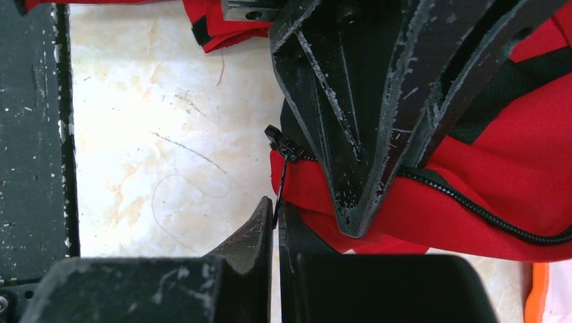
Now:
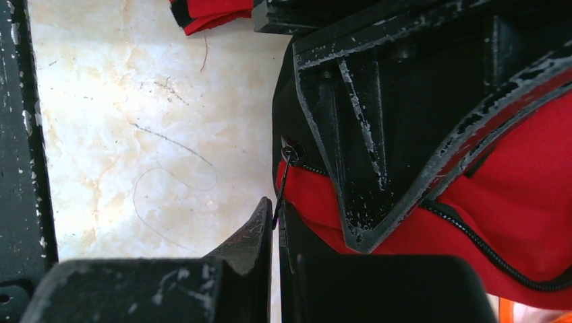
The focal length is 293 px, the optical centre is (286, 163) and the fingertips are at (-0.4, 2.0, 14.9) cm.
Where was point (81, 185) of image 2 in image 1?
[105, 189]
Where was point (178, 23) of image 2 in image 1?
[198, 42]
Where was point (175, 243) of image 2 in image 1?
[189, 247]
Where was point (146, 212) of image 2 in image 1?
[163, 216]
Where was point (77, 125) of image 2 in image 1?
[105, 134]
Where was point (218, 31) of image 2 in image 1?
[234, 50]
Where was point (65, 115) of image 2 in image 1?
[95, 125]
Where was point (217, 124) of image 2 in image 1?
[231, 134]
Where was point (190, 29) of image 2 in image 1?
[208, 47]
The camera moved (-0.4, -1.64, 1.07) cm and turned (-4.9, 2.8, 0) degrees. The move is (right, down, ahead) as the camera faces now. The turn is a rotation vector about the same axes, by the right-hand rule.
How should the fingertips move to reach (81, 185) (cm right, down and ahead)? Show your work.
Match in image 1: (105, 189)
Lens distortion: small
Corrected for the turn = (105, 189) rotated by (4.9, -2.8, 0) degrees = (85, 164)
Parallax in y = 164 − 185 = -21 px
Pixels from centre = 164 − 163 = 1 px
Depth = (focal length × move down − pixels from centre × move ahead) / parallax = (293 × (-1.64) − 1 × 1.07) / (-21) = (-480.52 − 1.07) / (-21) = -481.59 / (-21) = 22.9 cm
Right of the camera ≈ -16.2 cm
Down from the camera ≈ 1.7 cm
Offset = (right, down, depth) − fingertips = (-16.2, 1.7, 22.9) − (-0.4, 2.0, 14.9) = (-15.8, -0.3, 8.0) cm
Would the fingertips close on that exact spot? no
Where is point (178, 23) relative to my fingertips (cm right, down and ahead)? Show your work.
Match in image 1: (198, 42)
Lens distortion: small
Corrected for the turn = (198, 42) rotated by (4.9, -2.8, 0) degrees = (178, 9)
Parallax in y = 9 − 23 = -14 px
Pixels from centre = 9 − 163 = -154 px
Depth = (focal length × move down − pixels from centre × move ahead) / parallax = (293 × (-1.64) − (-154) × 1.07) / (-14) = (-480.52 − (-164.78)) / (-14) = -315.74 / (-14) = 22.6 cm
Right of the camera ≈ -8.4 cm
Down from the camera ≈ -11.0 cm
Offset = (right, down, depth) − fingertips = (-8.4, -11.0, 22.6) − (-0.4, 2.0, 14.9) = (-8.0, -13.0, 7.7) cm
Would the fingertips close on that exact spot? no
